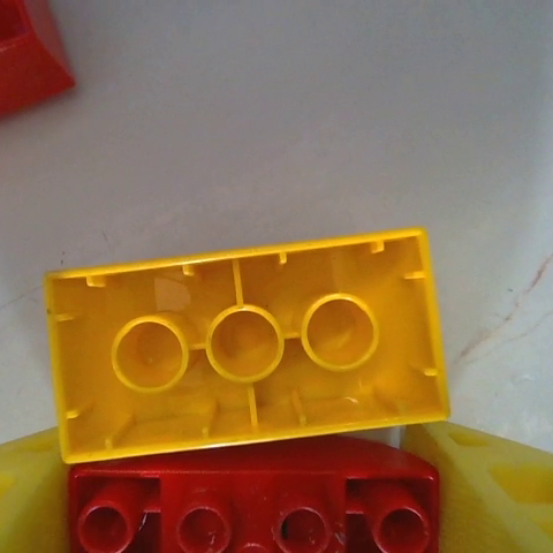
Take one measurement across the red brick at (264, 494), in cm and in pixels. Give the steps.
Actual size ~ 6.4 cm
Edges: (68, 494), (438, 494)
Size in the image = 438 - 68 = 370 px
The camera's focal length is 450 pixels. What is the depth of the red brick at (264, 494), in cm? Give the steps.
Distance from the camera = focal length * actual size / size in the image = 450 * 6.4 / 370 = 7.8 cm
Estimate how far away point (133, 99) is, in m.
0.097
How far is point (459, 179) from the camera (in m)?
0.096
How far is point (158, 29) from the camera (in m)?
0.098
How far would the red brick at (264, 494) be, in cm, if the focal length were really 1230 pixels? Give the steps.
Distance from the camera = focal length * actual size / size in the image = 1230 * 6.4 / 370 = 21.3 cm
